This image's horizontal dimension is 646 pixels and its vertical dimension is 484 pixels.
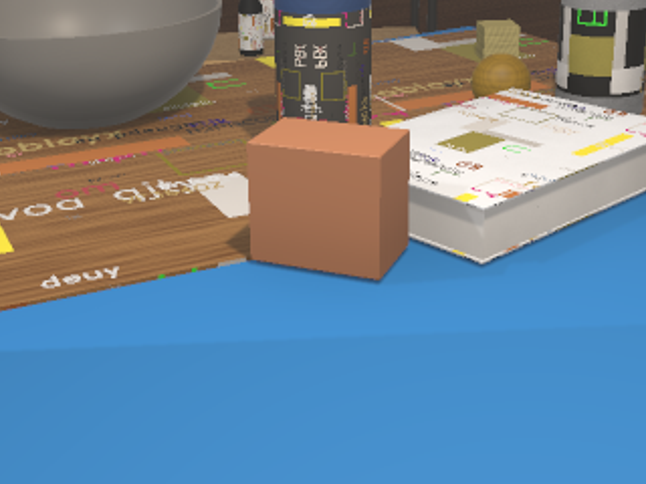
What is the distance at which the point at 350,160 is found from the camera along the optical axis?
0.478 meters

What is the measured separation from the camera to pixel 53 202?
592mm

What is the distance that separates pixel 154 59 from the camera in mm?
671

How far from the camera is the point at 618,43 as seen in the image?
0.698m

